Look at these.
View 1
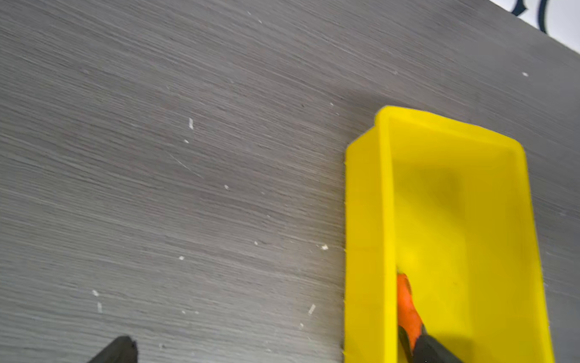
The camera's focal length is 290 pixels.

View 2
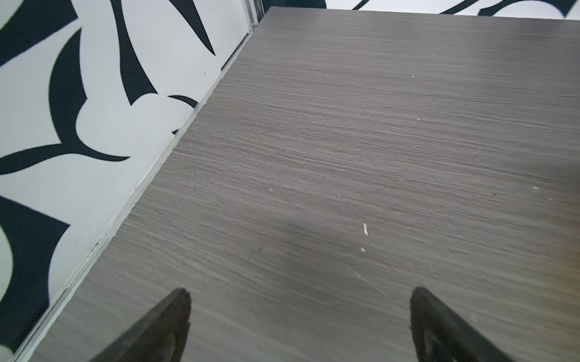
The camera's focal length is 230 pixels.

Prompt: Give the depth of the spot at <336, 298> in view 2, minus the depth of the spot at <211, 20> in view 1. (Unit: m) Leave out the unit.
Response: -0.138

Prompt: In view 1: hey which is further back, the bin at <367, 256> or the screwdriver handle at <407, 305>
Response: screwdriver handle

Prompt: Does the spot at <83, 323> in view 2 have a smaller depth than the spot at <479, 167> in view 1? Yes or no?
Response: Yes.

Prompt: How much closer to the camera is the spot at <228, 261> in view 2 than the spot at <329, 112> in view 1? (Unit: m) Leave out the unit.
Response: 0.137

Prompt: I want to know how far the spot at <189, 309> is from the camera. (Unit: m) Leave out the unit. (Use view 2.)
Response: 0.100

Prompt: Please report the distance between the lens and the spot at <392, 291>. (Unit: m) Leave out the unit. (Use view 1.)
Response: 0.224

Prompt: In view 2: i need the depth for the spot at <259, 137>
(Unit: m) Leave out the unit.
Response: 0.286

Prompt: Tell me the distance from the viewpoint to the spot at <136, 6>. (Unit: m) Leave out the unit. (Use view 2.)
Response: 0.277

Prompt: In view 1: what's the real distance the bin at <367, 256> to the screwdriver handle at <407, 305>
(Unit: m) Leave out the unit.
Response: 0.086

